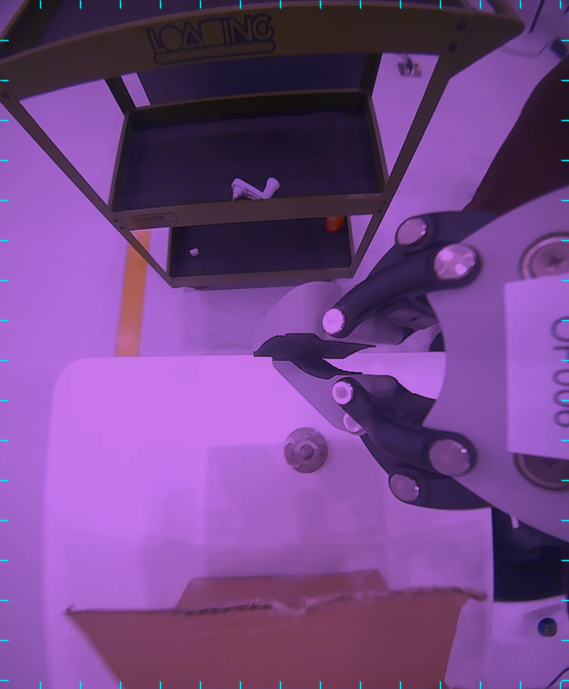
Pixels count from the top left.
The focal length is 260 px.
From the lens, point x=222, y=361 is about 359 millimeters away.
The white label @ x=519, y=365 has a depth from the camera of 47 millimeters.
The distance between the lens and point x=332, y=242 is 902 millimeters.
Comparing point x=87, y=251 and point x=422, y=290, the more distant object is point x=87, y=251.
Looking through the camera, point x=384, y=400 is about 84 millimeters away.
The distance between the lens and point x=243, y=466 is 335 millimeters.
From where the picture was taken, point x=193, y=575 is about 314 millimeters away.
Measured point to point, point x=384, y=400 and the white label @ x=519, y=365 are 40 millimeters apart.
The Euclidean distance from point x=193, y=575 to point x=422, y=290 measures 407 millimeters.
